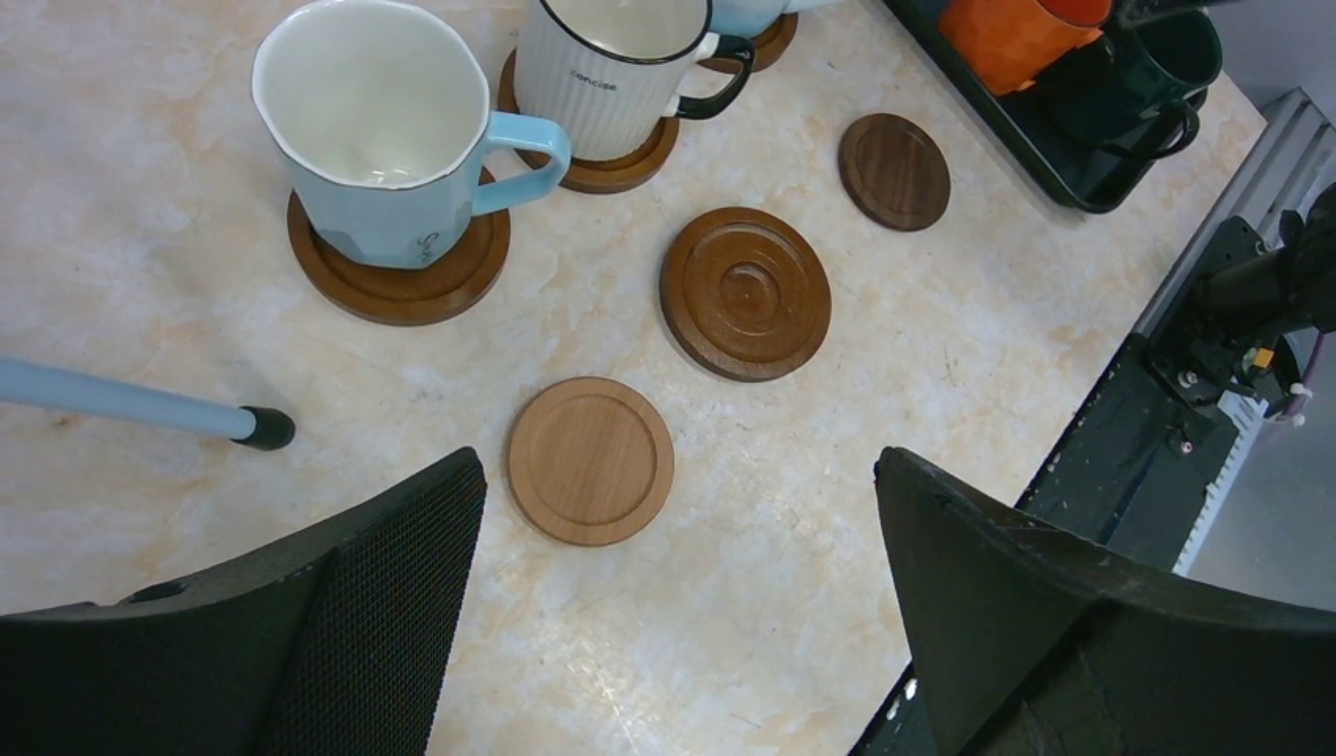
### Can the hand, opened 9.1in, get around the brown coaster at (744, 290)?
yes

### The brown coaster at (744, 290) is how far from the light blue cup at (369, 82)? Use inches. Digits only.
8.9

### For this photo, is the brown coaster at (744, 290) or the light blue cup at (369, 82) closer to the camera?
light blue cup

